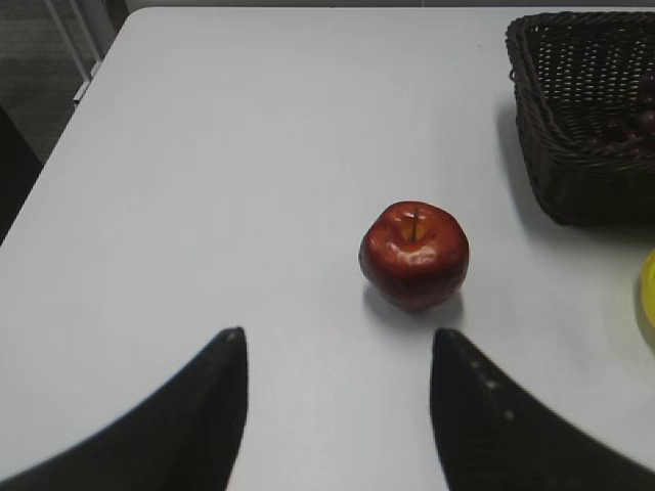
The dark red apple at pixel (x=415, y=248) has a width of 3 inches.
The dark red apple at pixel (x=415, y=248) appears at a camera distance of 13 inches.
